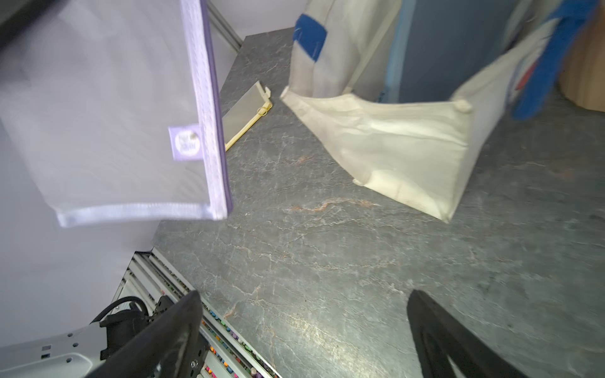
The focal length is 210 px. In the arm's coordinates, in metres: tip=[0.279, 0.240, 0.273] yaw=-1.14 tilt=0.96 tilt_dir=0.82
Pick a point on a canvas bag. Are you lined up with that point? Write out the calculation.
Canvas bag: pixel (406, 148)
Where the gripper would land if lowered straight down: (389, 288)
Error right in the picture ≈ 0.053 m
Error up in the picture ≈ 0.121 m
Picture right, in the arm's axes = (cos(yaw), sin(yaw)) = (cos(-1.14), sin(-1.14)) = (0.418, -0.909)
Picture up, in the arm's axes = (-sin(yaw), cos(yaw)) = (0.909, 0.418)
Move = error right × picture right + error up × picture up = 0.053 × (0.418, -0.909) + 0.121 × (0.909, 0.418) = (0.132, 0.002) m
Goal = tip + move = (0.279, 0.240) + (0.132, 0.002) = (0.411, 0.242) m
Distance to move = √(0.132² + 0.002²) = 0.132 m
Lined up (within 0.02 m)? 0.132 ≥ 0.02, so no
